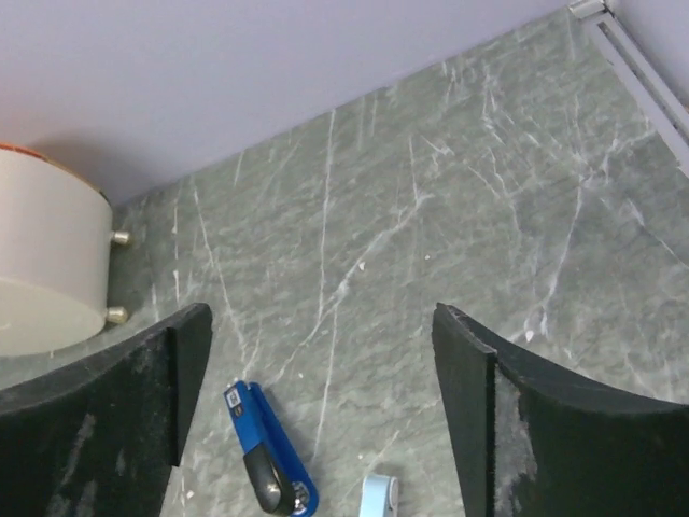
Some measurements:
Relative to my fingers, the blue stapler located at [281, 481] is on my left.
Along the gripper's pointing direction, the blue stapler located at [281, 481] lies ahead of the fingertips by 3.4cm.
